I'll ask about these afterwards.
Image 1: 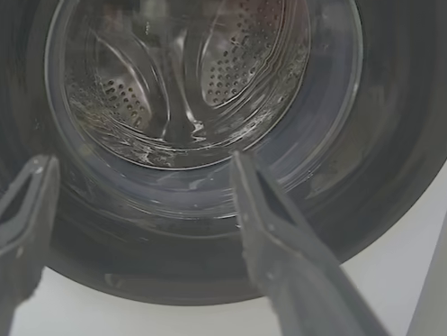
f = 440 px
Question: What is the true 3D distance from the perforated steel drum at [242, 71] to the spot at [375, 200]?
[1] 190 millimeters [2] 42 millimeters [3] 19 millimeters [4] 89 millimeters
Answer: [1]

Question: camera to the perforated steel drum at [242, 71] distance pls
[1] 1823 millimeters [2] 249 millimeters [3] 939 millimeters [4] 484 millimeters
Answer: [4]

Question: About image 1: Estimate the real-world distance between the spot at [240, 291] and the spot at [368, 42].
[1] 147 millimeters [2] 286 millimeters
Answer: [2]

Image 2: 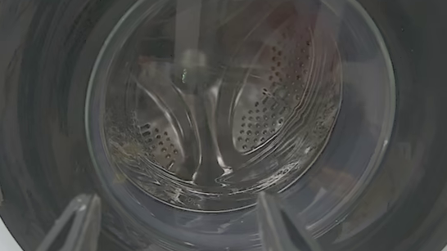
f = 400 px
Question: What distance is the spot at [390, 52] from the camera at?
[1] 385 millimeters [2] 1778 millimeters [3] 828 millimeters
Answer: [1]

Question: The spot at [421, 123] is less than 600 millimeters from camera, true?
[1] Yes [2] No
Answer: [1]

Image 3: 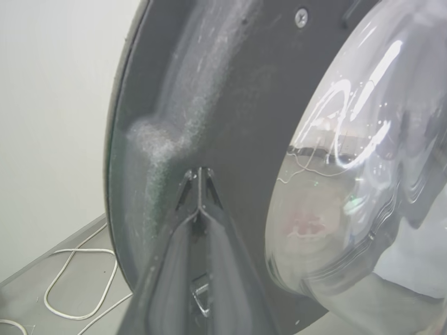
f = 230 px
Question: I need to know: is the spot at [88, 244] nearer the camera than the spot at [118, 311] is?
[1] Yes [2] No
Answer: [2]

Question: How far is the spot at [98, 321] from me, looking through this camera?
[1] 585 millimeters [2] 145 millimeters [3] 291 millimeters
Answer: [1]

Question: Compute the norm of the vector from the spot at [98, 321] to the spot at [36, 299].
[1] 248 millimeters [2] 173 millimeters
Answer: [1]

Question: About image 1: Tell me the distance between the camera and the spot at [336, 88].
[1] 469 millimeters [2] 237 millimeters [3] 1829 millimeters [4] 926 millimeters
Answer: [1]

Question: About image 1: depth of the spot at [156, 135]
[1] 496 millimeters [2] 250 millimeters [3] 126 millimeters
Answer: [1]

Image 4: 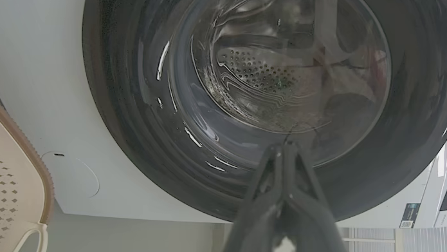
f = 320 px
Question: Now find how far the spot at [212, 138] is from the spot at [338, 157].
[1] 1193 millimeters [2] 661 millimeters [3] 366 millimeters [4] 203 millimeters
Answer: [4]

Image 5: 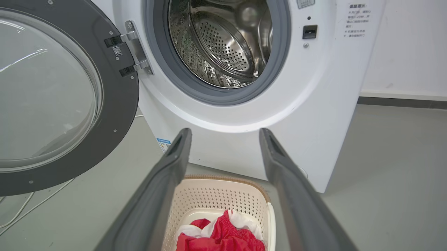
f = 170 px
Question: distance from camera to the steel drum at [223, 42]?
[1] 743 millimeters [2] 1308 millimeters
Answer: [1]

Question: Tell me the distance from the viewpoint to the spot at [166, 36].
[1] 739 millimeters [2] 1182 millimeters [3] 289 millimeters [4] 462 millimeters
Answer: [4]

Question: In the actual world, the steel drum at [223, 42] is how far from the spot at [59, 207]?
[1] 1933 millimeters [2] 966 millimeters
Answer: [2]

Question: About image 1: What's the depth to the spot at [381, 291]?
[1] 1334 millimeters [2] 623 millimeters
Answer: [2]

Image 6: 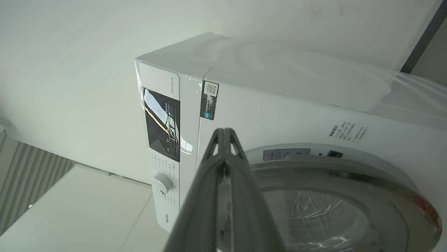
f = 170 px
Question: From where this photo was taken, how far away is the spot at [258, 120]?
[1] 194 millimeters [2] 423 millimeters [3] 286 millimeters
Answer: [3]

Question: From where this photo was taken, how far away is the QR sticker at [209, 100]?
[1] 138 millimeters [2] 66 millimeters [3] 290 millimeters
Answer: [3]

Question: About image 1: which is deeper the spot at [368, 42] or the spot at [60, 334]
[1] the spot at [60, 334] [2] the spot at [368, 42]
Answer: [1]

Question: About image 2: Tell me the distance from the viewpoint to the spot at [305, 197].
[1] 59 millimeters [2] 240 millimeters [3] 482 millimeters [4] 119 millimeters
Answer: [3]

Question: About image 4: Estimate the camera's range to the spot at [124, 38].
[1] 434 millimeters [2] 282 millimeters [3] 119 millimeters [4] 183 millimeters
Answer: [1]

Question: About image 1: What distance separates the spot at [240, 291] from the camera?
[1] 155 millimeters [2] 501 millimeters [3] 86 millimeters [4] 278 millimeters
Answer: [2]

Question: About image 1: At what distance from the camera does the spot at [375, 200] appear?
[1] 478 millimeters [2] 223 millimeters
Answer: [1]

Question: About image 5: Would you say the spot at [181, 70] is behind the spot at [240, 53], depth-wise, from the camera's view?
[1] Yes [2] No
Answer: [2]

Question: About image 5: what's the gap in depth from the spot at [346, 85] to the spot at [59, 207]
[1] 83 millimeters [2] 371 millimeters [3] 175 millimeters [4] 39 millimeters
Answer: [2]

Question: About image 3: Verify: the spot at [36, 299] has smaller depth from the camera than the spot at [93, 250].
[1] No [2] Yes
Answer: [2]

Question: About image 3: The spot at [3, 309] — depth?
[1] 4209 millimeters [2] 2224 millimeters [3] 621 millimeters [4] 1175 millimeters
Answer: [3]

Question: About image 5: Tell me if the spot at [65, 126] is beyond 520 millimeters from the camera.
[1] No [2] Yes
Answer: [1]

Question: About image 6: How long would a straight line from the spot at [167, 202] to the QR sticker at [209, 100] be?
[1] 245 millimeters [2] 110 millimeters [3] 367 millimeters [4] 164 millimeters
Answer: [3]

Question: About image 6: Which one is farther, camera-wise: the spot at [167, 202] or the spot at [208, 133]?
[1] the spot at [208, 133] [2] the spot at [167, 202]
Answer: [2]

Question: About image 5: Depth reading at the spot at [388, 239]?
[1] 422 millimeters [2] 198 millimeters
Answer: [1]

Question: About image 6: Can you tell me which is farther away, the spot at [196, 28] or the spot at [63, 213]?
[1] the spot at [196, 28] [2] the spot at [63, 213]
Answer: [2]

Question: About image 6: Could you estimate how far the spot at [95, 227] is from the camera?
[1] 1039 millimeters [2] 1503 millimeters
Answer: [2]

